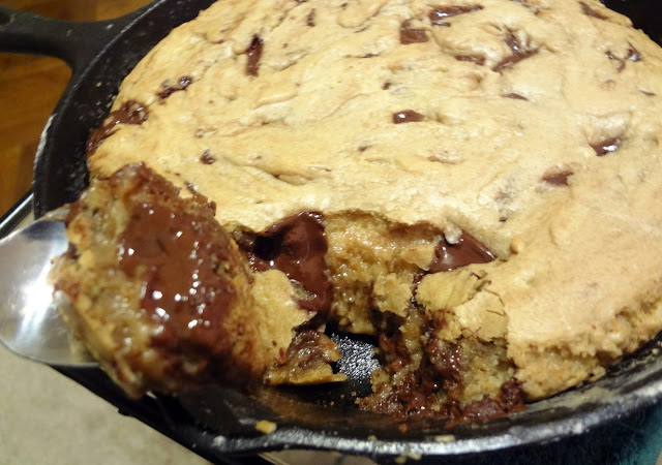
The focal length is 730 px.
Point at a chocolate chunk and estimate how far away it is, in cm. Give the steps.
Location: (178, 271)
Endpoints: (149, 203), (213, 351)
Apparent span = √((213 - 149)² + (351 - 203)²) = 161 px
Physical span ≈ 4.3 cm
Distance = focal length × physical span / apparent span = 730 × 4.3 / 161 = 19.5 cm
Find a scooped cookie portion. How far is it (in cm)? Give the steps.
Location: (168, 289)
Endpoints: (72, 209), (314, 378)
Apparent span = √((314 - 72)² + (378 - 209)²) = 295 px
Physical span ≈ 7.9 cm
Distance = focal length × physical span / apparent span = 730 × 7.9 / 295 = 19.5 cm
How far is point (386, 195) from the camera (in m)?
0.25
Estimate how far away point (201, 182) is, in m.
0.27
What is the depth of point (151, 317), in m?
0.19
